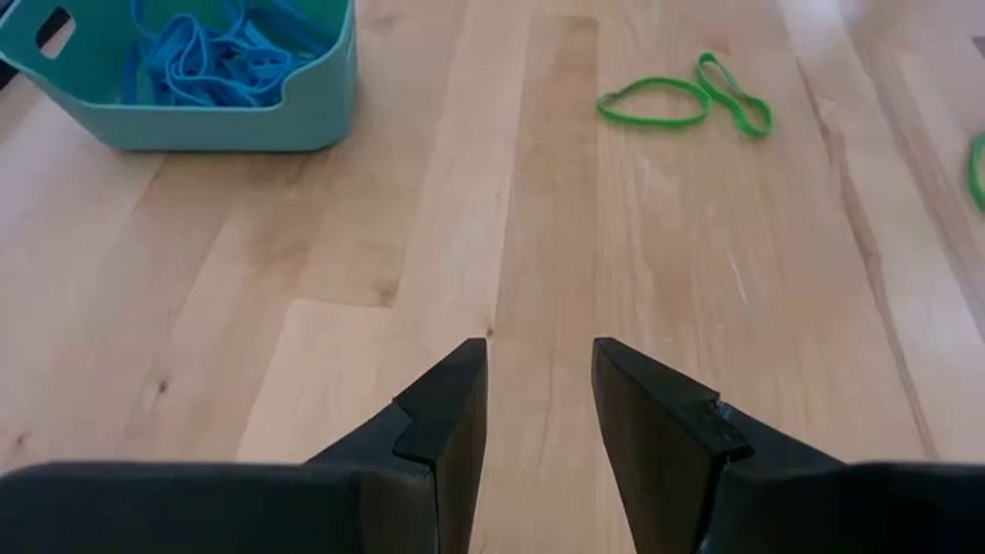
**Question:** Check whether the corner teal basket seen at (299,125) sits less than 0.12 m away from the jaw tips.
**Answer:** No

